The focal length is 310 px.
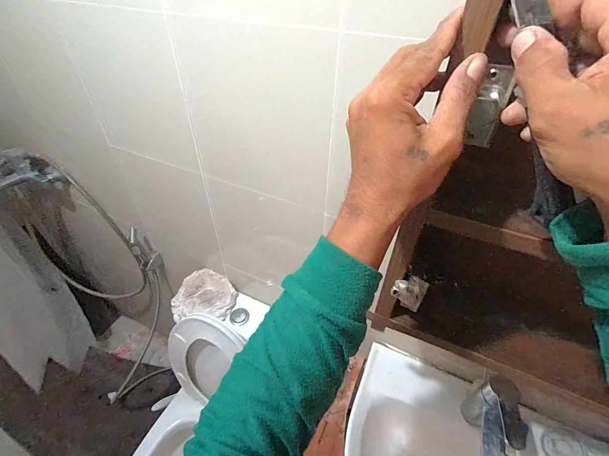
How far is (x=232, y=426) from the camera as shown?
0.22 metres

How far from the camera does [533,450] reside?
0.58 m

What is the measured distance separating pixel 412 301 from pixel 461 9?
1.002 ft

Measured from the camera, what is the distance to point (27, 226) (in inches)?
45.36

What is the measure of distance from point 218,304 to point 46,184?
853mm

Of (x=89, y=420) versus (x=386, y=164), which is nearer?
(x=386, y=164)

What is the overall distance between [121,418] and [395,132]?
134.5cm

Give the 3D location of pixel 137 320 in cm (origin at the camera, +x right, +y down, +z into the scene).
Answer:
(-84.0, 46.6, 154.0)

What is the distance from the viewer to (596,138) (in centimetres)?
16.2

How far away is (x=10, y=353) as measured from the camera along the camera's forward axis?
2.542ft

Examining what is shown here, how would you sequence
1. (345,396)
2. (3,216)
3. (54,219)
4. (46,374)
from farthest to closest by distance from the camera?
(54,219)
(3,216)
(46,374)
(345,396)

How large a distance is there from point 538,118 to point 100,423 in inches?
52.81

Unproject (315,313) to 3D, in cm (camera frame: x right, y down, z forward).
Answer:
(0.9, 6.6, 23.6)

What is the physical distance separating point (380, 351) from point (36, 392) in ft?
2.88

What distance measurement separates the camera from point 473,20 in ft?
0.71

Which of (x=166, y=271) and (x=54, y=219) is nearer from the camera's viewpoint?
(x=166, y=271)

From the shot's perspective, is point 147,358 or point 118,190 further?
point 147,358

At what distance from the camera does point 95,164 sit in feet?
3.27

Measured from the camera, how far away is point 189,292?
0.90 meters

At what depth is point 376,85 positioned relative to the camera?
8.69 inches

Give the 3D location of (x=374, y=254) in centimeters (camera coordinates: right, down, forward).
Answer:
(5.5, 2.1, 23.9)

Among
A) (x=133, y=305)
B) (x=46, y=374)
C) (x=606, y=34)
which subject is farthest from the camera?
(x=133, y=305)

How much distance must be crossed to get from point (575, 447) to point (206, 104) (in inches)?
38.11
